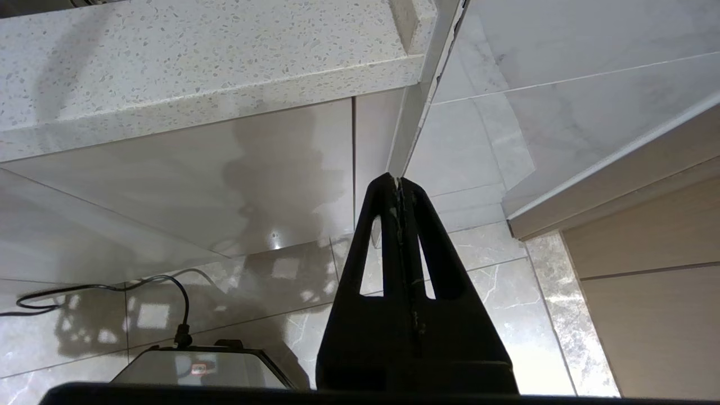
Q1. 7 inches — is pixel (534,22) closer than that to the camera?
A1. no

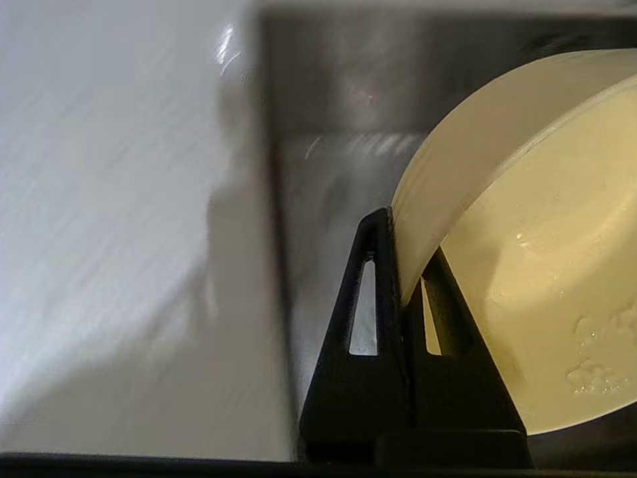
Q2. 5 inches — is pixel (75,220) closer than that to the camera?
A2. no

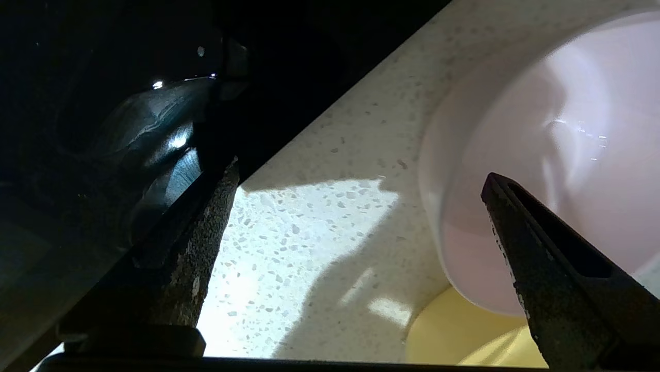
Q3. 6.2 inches — is pixel (528,228) closer than that to the camera?
A3. yes

